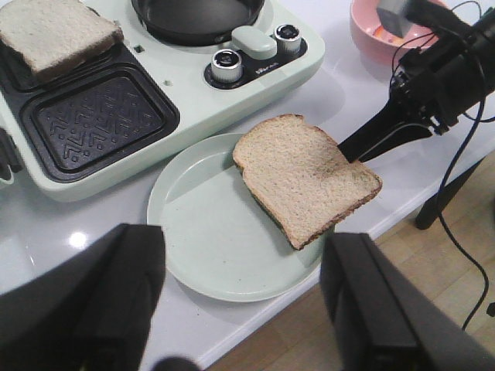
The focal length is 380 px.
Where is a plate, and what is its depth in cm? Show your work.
Location: (229, 253)
Edges: (171, 160), (277, 294)
Apparent size = √((277 - 171)² + (294 - 160)²) = 171 px
Real size ≈ 17.1 cm
Distance from the camera = focal length · real size / apparent size = 380 · 17.1 / 171 = 38.0 cm
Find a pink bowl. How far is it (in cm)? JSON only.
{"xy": [375, 42], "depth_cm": 46.4}
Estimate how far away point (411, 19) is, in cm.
33.5
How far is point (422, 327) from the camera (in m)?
0.073
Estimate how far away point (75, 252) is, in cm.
36.5
